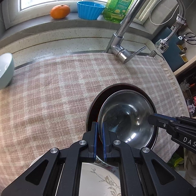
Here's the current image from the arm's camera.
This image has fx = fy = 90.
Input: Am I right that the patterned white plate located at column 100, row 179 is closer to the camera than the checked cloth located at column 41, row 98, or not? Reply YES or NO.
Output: YES
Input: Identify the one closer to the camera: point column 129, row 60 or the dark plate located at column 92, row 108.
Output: the dark plate located at column 92, row 108
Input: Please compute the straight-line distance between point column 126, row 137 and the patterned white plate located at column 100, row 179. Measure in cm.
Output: 10.0 centimetres
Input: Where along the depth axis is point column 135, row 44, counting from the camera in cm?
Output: 42.7 centimetres
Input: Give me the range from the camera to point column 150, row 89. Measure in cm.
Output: 28.0 centimetres
